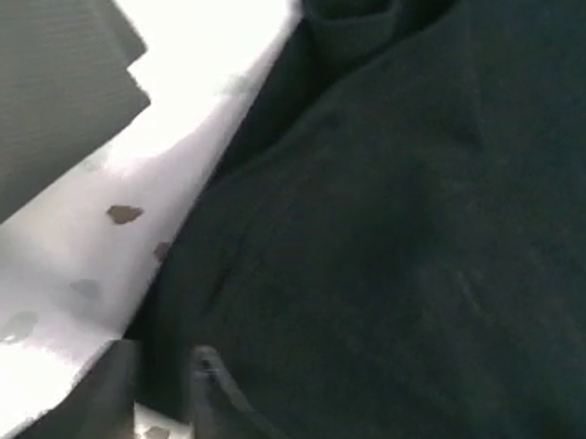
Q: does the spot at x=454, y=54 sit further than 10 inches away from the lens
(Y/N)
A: N
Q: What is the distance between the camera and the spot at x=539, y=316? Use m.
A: 0.244
